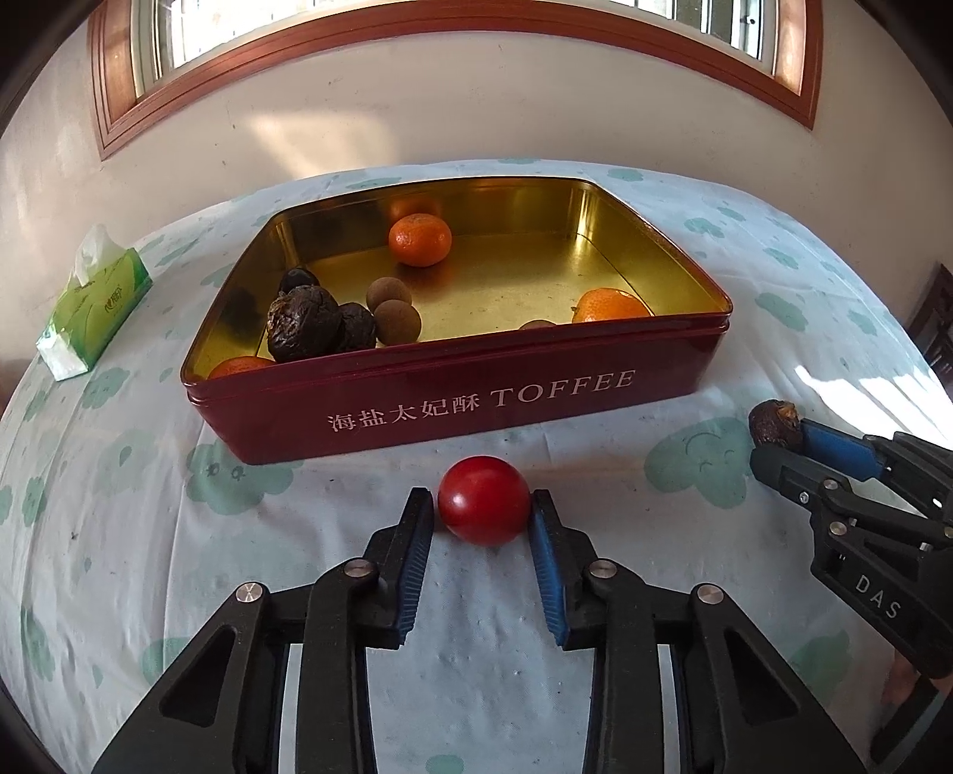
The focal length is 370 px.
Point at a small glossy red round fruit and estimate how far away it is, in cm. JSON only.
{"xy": [484, 495], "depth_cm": 10.4}
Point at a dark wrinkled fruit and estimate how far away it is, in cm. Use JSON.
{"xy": [305, 315], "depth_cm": 13.1}
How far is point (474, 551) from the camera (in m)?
0.119
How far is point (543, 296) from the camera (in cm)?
21.1
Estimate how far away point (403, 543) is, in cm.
8.8
